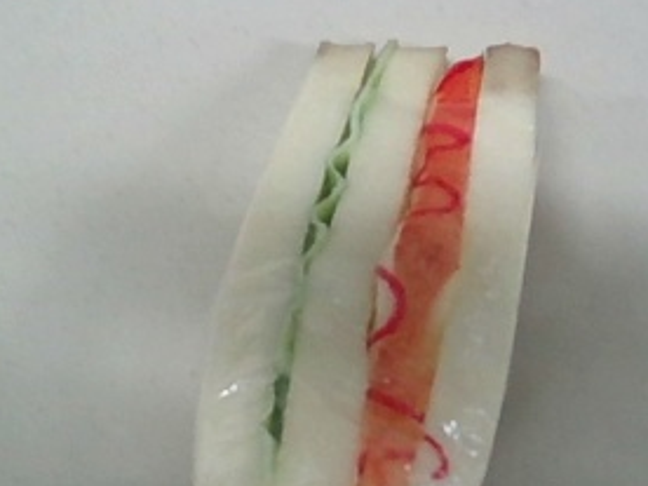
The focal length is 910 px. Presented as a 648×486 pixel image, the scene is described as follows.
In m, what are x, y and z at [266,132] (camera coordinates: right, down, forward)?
(-0.013, -0.024, 0.209)

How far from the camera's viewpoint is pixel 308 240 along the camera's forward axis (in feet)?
0.469

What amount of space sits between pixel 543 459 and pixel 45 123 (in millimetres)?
142

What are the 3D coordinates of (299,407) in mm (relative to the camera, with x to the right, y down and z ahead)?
(-3, 23, 127)

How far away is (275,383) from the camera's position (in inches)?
5.12

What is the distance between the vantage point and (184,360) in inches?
8.77

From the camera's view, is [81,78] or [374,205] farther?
[81,78]

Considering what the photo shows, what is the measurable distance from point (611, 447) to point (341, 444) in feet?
0.393

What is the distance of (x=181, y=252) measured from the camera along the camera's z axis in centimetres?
21.7

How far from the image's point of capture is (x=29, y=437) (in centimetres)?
23.2

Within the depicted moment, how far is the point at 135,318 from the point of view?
8.74 inches

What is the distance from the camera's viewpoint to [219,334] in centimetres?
13.8

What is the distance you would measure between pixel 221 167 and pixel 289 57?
0.096 feet

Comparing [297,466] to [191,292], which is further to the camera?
[191,292]

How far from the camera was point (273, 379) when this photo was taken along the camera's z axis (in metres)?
0.131

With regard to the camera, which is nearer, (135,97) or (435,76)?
(435,76)

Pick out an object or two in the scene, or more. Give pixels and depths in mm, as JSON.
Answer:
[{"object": "sandwich", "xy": [372, 367], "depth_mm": 128}]

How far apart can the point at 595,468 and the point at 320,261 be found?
0.118m
